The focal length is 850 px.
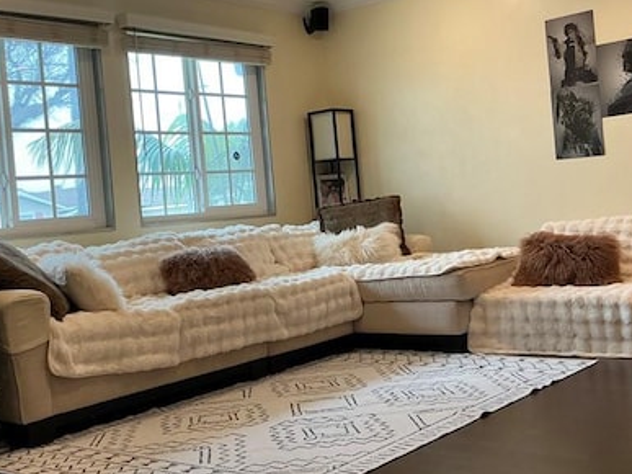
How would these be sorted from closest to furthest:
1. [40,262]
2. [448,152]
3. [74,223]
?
1. [40,262]
2. [74,223]
3. [448,152]

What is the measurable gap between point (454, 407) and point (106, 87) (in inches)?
117

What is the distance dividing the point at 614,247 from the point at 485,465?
2.42m

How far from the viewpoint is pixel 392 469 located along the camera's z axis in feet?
9.08

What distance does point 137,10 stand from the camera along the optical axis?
5.42 meters

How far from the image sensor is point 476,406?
3.48m

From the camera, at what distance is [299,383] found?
4.18 meters

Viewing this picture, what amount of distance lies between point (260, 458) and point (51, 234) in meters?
2.45

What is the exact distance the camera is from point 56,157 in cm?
501

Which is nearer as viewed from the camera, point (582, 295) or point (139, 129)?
point (582, 295)

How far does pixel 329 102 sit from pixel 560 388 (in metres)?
3.61

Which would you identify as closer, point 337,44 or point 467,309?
point 467,309

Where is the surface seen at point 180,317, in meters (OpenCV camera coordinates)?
(-0.61, 0.36, 3.90)

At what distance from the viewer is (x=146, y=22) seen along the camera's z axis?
533 centimetres

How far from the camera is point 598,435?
9.74 ft

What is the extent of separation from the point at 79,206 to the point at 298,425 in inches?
93.8

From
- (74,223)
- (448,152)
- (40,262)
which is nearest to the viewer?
(40,262)

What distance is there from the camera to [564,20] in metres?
5.36

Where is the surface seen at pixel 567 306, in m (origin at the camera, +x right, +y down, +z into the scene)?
(1.29, 0.35, 4.37)

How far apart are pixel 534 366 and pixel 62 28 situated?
3.21 metres

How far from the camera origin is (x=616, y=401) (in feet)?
11.2

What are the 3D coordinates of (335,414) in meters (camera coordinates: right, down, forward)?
(0.08, 0.72, 3.52)
